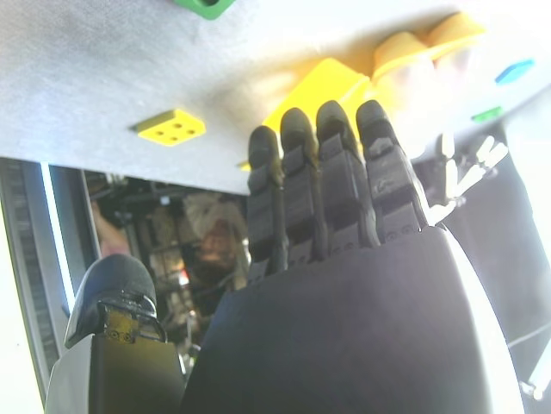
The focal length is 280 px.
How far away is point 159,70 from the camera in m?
0.171

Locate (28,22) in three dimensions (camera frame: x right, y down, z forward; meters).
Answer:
(-0.115, -0.086, 0.117)

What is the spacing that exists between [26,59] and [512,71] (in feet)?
1.396

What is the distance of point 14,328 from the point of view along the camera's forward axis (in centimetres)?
31.6

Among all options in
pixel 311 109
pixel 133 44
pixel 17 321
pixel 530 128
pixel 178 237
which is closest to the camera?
pixel 133 44

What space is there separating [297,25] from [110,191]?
0.755 metres

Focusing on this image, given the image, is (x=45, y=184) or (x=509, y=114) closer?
(x=45, y=184)

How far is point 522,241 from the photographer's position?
0.529 m

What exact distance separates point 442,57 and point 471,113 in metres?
0.303

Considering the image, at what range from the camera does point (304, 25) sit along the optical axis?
169mm

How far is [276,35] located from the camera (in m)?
0.171

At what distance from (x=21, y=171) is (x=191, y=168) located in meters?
0.216

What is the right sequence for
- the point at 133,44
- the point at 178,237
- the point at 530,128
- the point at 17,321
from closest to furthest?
the point at 133,44
the point at 17,321
the point at 530,128
the point at 178,237

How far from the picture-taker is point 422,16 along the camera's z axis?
192 mm

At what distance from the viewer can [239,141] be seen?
1.019ft

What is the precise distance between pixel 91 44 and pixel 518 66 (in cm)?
39.3

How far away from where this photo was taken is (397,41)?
0.199 m

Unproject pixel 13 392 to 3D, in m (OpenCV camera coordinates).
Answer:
(-0.317, 0.193, 0.306)

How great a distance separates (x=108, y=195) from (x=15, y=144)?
612 mm

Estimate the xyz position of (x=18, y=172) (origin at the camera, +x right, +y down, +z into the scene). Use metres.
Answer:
(-0.342, -0.061, 0.344)

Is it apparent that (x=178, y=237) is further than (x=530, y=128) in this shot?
Yes

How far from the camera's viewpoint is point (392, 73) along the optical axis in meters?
0.199

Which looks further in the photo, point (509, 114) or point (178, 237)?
point (178, 237)
